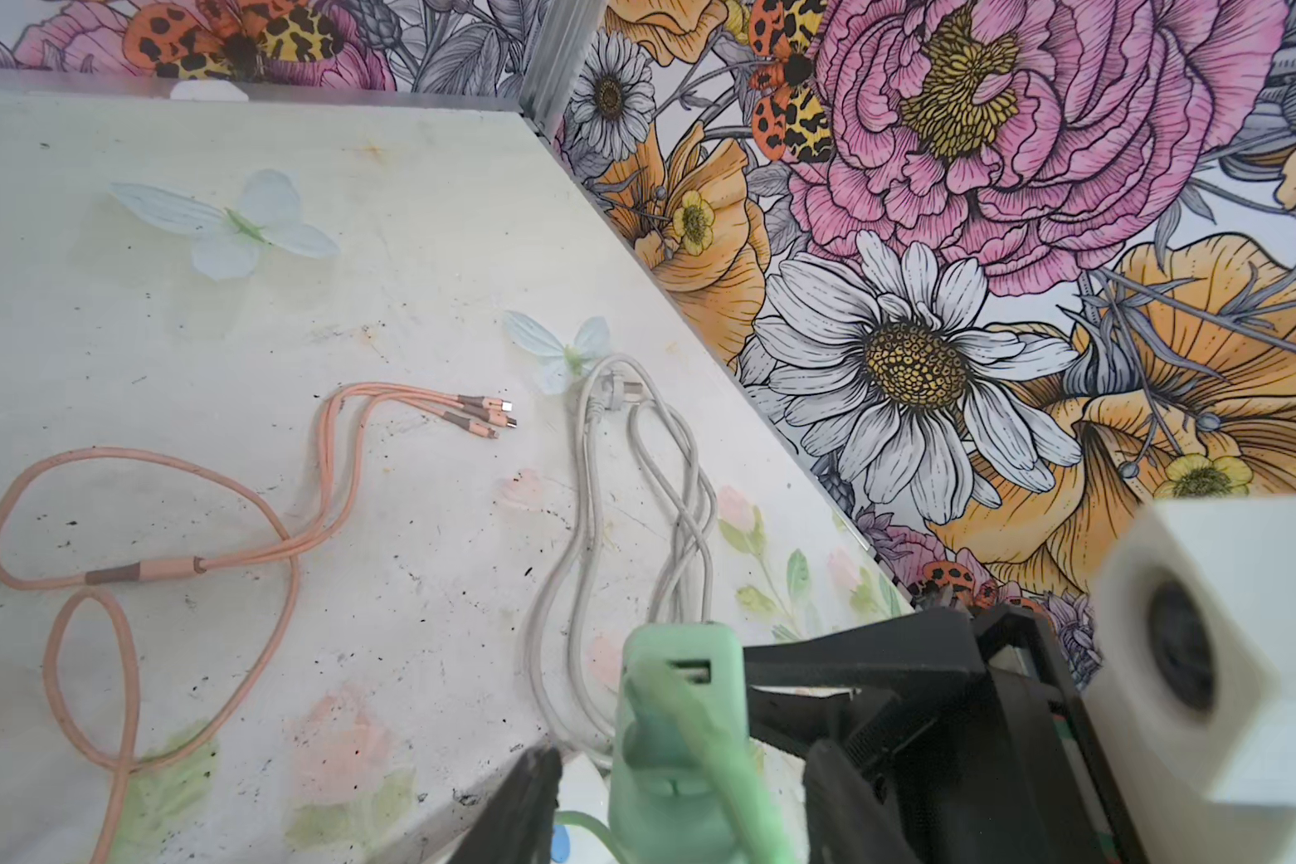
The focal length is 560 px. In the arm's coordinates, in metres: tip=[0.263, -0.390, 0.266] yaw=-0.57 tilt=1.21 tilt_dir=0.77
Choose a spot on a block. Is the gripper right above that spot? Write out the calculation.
Block: pixel (663, 809)
Going straight down, the gripper lands at: (634, 800)
Error right in the image: about 0.006 m
Error up in the image: about -0.001 m
Image right, in the arm's axes = (cos(yaw), sin(yaw)) = (cos(-0.57), sin(-0.57)) = (0.842, -0.540)
Image up, in the arm's axes = (-sin(yaw), cos(yaw)) = (0.540, 0.842)
Move = error right * image right + error up * image up = 0.006 * (0.842, -0.540) + (-0.001) * (0.540, 0.842) = (0.005, -0.004) m
Target = tip + move = (0.263, -0.390) + (0.005, -0.004) = (0.268, -0.394) m
Length of the move = sqrt(0.005^2 + (-0.004)^2) = 0.006 m
Lined up (within 0.02 m)? 0.006 < 0.02, so yes
